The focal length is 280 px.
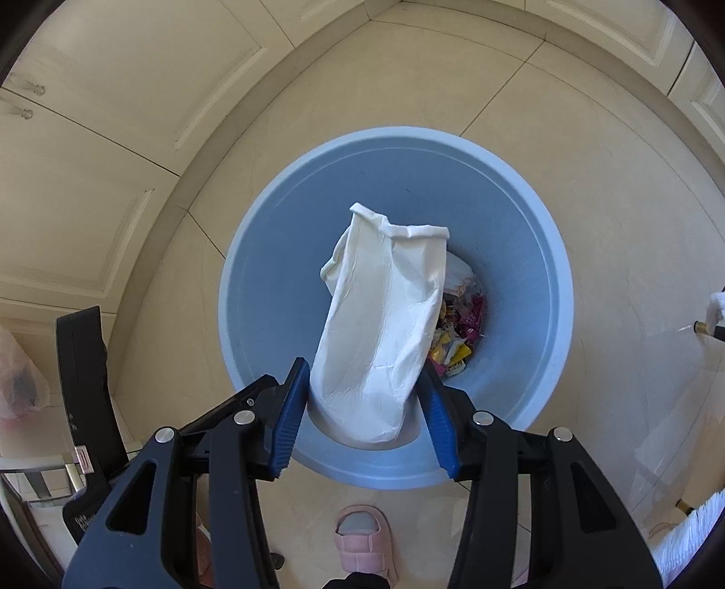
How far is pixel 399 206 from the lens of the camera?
0.301 m

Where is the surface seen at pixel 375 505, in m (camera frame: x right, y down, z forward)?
(0.023, 0.390, 0.405)

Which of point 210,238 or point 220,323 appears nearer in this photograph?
point 220,323

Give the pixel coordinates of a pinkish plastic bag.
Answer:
(18, 376)

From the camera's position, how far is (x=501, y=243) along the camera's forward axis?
0.657 ft

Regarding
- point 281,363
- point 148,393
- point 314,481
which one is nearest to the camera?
point 281,363

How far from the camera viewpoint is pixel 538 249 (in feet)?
0.477

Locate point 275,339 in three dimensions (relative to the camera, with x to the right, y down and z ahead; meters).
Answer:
(-0.081, 0.042, 0.246)

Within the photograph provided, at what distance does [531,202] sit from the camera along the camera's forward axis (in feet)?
0.463

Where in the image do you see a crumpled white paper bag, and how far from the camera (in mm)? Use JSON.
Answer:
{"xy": [385, 326], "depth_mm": 105}

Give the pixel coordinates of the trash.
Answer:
[458, 335]

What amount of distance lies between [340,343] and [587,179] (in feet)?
1.763

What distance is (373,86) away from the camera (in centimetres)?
50.0

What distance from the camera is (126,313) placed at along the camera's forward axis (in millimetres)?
611

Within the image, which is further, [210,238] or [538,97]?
[210,238]

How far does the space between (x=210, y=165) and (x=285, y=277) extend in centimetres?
54.5

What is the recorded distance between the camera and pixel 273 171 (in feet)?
1.789

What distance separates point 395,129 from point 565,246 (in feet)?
1.151

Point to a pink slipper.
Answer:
(360, 539)

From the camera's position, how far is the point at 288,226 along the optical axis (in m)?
0.262

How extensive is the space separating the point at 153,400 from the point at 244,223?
775mm
